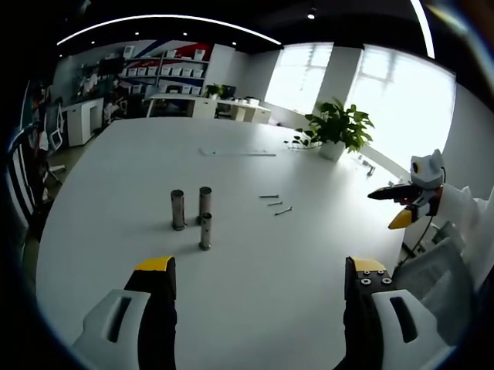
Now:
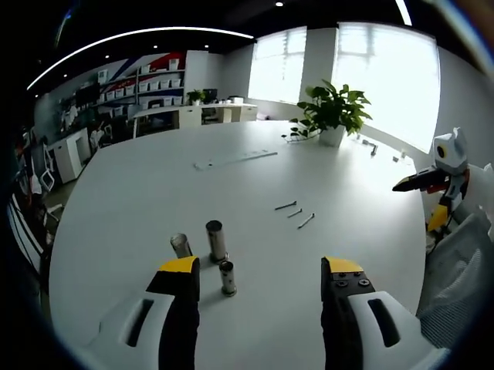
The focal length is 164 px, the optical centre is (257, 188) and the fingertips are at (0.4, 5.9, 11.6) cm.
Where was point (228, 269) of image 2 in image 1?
[208, 218]
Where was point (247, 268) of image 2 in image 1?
[224, 234]
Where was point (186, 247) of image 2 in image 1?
[181, 200]
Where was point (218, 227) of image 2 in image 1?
[208, 192]
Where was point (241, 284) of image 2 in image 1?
[216, 243]
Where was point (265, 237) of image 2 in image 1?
[245, 215]
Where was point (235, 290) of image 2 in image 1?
[209, 247]
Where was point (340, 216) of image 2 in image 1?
[317, 215]
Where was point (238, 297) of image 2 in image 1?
[211, 253]
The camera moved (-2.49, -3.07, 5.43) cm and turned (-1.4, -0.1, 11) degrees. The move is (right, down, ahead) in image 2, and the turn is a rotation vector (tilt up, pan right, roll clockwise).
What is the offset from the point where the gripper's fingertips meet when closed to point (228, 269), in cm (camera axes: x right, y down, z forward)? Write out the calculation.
Same point in image 1: (208, 218)
Lens distortion: too large to triangulate
Depth ≈ 13.2 cm
Right of the camera ≈ -2.6 cm
Down from the camera ≈ 7.2 cm
Offset = (right, down, depth) - fingertips = (-2.6, 7.2, 13.2) - (0.4, 5.9, 11.6) = (-3.0, 1.3, 1.6) cm
Between the fingers? no
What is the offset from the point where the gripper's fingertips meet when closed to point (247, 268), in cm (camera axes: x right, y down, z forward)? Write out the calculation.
Same point in image 1: (224, 234)
Lens distortion: too large to triangulate
Depth ≈ 20.1 cm
Right of the camera ≈ -1.4 cm
Down from the camera ≈ 10.8 cm
Offset = (right, down, depth) - fingertips = (-1.4, 10.8, 20.1) - (0.4, 5.9, 11.6) = (-1.8, 4.9, 8.5) cm
Between the fingers? no
